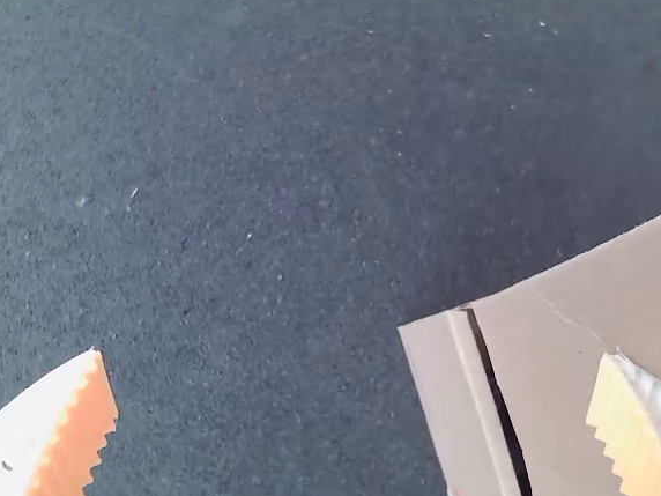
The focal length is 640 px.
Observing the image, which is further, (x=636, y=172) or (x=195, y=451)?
(x=636, y=172)

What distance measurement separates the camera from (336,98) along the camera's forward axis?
11.26 inches

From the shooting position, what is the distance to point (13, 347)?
0.827ft

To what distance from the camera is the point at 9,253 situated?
0.853 ft

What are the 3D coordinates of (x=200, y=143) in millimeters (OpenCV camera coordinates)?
(-58, -47, 277)

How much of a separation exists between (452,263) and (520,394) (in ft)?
0.373

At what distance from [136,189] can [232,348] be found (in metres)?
0.082

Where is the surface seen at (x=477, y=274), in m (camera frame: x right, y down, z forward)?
(0.064, 0.012, 0.275)

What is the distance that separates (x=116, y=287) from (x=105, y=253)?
0.016 m

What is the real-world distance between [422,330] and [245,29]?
16.8 cm

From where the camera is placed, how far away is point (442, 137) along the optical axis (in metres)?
0.286

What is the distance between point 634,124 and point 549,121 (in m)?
0.053

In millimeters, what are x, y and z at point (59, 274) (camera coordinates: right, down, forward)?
(-121, 11, 260)

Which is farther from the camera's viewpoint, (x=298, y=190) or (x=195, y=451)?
(x=298, y=190)

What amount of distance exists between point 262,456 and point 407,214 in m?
0.121

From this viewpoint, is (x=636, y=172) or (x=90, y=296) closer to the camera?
(x=90, y=296)

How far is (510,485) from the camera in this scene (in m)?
0.169

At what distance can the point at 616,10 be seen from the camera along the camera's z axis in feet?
1.024

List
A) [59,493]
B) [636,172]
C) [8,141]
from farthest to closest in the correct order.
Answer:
[636,172], [8,141], [59,493]

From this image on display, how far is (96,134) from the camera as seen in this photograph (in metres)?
0.274

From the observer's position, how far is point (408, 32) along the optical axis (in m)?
0.296

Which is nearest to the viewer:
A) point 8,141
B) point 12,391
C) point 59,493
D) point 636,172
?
point 59,493

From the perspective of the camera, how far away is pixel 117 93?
27.9cm
